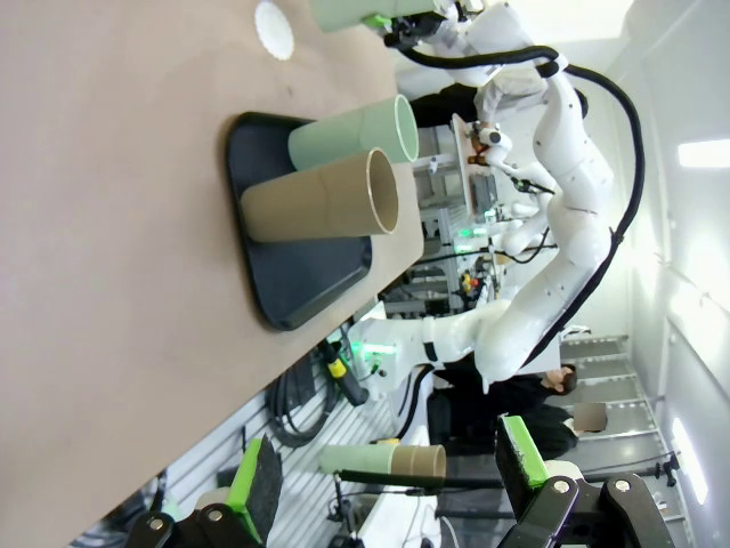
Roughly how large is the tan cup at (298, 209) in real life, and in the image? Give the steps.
True span ≈ 16.5 cm
Opposite edges: (245, 222), (396, 187)
Span in pixels = √((396 − 245)² + (222 − 187)²) = 155 px
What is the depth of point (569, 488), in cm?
8.4
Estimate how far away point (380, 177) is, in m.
0.431
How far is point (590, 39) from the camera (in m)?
3.202
